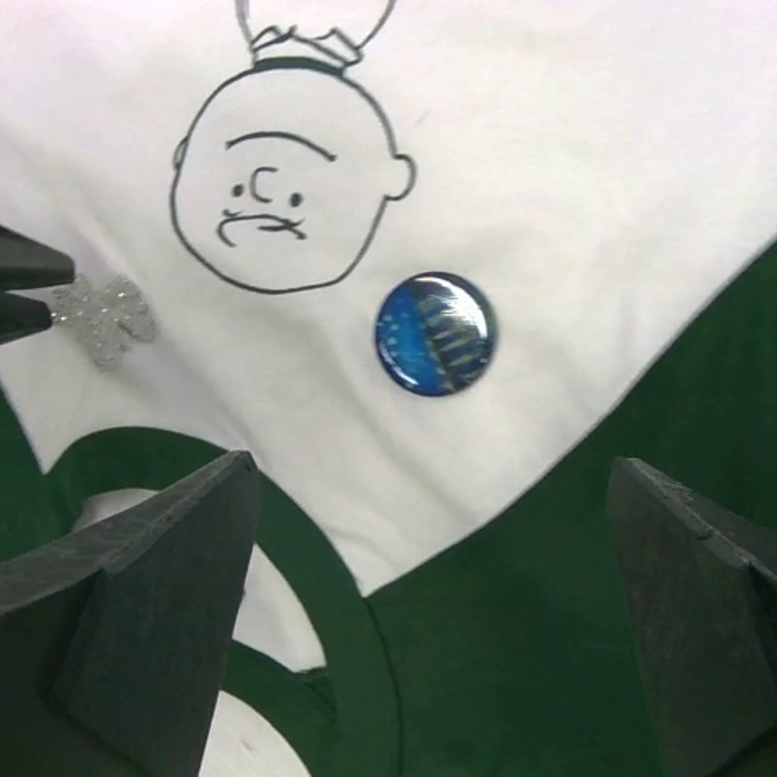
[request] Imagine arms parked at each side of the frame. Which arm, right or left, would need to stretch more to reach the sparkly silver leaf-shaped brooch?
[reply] right
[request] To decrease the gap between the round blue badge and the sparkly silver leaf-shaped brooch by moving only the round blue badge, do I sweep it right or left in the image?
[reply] left
